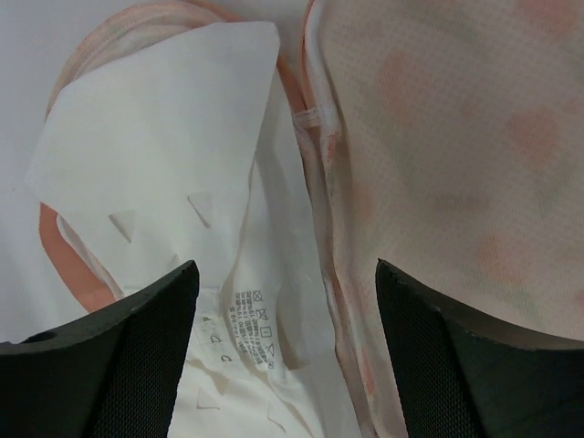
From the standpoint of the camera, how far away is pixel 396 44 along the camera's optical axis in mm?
155

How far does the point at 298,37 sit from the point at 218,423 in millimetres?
223

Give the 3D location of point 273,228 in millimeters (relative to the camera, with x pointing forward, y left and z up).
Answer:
(170, 8, -4)

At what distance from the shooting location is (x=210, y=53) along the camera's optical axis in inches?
6.13

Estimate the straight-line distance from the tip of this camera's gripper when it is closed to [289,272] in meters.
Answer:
0.03

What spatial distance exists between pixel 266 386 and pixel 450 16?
0.611ft

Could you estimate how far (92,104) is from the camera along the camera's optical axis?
175mm

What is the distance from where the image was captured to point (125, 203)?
0.19m

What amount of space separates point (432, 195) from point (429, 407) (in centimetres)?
9.9

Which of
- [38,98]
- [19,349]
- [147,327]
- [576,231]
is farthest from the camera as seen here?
[38,98]

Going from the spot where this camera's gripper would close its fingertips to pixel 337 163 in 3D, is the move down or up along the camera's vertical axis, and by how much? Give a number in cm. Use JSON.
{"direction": "up", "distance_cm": 4.9}

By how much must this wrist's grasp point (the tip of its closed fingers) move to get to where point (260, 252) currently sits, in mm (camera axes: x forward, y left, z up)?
(20, 12, 5)

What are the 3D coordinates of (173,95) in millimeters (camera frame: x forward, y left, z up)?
(163, 53, 57)

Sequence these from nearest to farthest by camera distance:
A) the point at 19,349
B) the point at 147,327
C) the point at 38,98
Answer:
1. the point at 19,349
2. the point at 147,327
3. the point at 38,98

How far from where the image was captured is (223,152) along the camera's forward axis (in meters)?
0.16

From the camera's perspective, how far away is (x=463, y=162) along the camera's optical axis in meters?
0.16

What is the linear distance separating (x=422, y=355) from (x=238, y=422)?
0.526ft

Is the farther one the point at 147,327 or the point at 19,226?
the point at 19,226

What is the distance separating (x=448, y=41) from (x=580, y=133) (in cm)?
6.4

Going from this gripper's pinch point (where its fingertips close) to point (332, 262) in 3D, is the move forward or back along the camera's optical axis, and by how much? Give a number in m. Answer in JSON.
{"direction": "forward", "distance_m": 0.044}

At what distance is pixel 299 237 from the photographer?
0.18 meters

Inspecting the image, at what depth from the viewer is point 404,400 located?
0.11 m

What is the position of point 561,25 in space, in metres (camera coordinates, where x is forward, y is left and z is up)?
(0.133, -0.102, 0.073)

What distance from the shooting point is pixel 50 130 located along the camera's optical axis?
18.4 cm

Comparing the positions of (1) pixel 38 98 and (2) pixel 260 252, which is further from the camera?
(1) pixel 38 98

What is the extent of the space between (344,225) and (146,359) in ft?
0.39

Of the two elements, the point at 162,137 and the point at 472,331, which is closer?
the point at 472,331
